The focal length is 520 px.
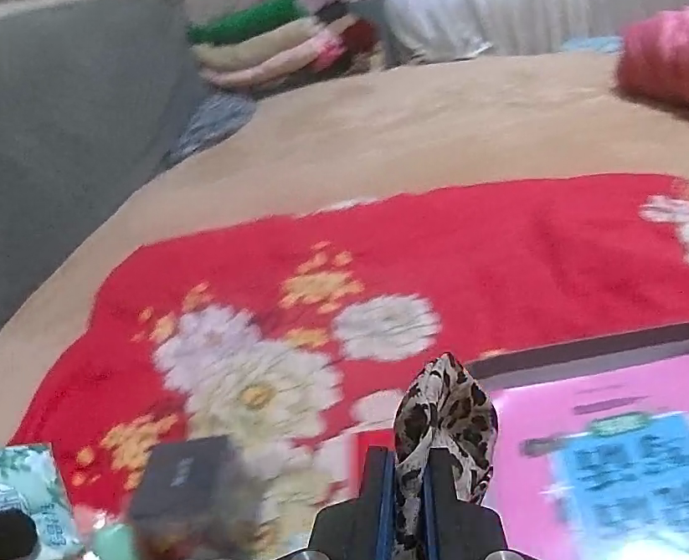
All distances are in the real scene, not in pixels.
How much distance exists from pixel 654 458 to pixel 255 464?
0.315 metres

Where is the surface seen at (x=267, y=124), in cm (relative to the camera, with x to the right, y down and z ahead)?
(-23.5, -46.1, 147.7)

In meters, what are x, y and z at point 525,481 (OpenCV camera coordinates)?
(0.125, 0.141, 0.326)

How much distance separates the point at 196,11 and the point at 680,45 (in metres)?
2.344

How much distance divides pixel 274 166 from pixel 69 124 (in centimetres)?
54.5

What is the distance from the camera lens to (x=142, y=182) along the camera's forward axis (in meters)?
1.338

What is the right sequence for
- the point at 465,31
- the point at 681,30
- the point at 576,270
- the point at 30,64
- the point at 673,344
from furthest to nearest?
the point at 465,31 → the point at 30,64 → the point at 681,30 → the point at 576,270 → the point at 673,344

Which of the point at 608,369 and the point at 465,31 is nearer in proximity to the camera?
the point at 608,369

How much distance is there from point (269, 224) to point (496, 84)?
887 millimetres

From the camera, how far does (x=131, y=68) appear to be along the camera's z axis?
1.386m

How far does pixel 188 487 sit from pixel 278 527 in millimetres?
75

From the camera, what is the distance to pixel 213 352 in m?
0.572

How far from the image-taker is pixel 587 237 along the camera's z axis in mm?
546

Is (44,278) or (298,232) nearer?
(298,232)

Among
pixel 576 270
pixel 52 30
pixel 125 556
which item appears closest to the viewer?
pixel 125 556

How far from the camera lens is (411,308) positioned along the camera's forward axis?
0.542 metres

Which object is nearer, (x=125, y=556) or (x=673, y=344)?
(x=125, y=556)

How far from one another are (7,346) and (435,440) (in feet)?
2.743

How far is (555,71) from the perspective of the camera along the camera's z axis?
53.61 inches

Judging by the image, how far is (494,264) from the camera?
56.9cm

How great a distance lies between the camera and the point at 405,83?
4.998ft

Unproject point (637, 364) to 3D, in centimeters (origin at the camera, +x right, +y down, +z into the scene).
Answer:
(24.6, 6.9, 38.2)

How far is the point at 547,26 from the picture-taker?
8.049 feet
